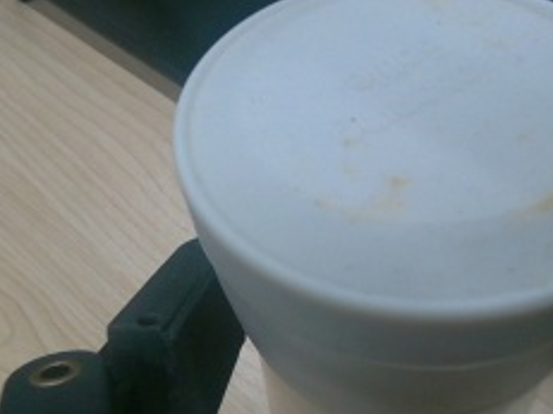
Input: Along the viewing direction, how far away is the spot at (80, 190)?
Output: Approx. 20.2 centimeters.
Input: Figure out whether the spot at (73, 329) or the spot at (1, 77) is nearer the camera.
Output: The spot at (73, 329).
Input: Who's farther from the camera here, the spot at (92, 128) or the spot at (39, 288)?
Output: The spot at (92, 128).
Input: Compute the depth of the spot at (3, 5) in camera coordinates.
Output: Approx. 30.5 centimeters.
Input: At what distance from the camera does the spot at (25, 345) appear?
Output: Approx. 16.2 centimeters.
